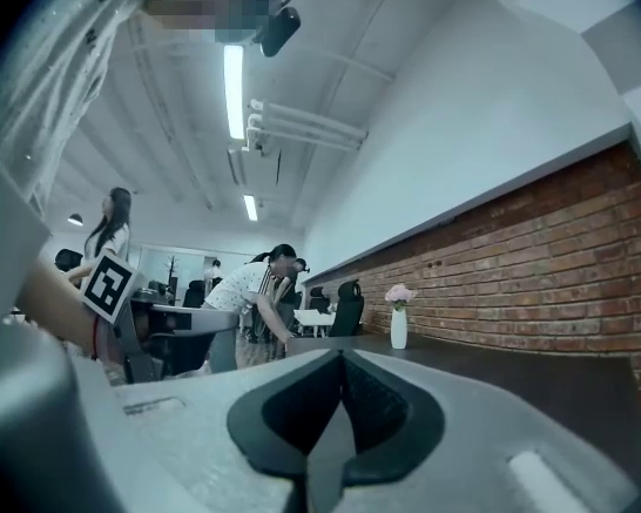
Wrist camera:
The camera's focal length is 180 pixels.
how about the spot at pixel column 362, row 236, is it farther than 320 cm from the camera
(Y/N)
N

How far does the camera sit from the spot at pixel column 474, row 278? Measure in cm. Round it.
Approx. 68 cm

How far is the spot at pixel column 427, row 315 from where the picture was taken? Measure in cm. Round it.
Approx. 95 cm

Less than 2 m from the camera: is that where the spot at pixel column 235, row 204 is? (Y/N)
N

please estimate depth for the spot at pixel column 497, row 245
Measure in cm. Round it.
Approx. 58 cm

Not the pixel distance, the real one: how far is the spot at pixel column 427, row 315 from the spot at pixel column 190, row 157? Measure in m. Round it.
Approx. 4.39 m

